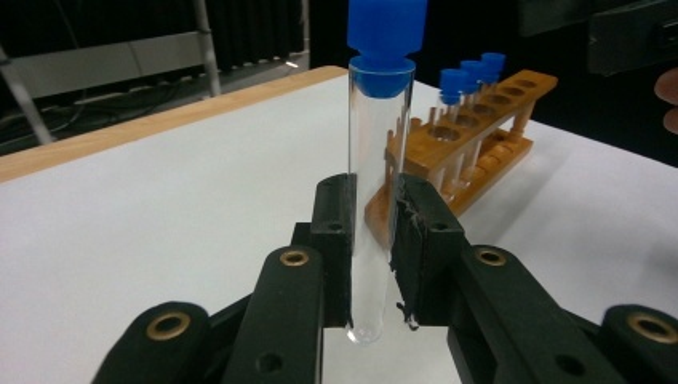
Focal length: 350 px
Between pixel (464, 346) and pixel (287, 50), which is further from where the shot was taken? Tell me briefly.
Pixel (287, 50).
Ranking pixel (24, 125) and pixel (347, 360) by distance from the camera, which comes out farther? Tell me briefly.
Pixel (24, 125) is further.
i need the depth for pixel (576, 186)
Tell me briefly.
It's about 35 cm away.
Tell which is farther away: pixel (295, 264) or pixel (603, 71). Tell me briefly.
I'd go with pixel (603, 71).
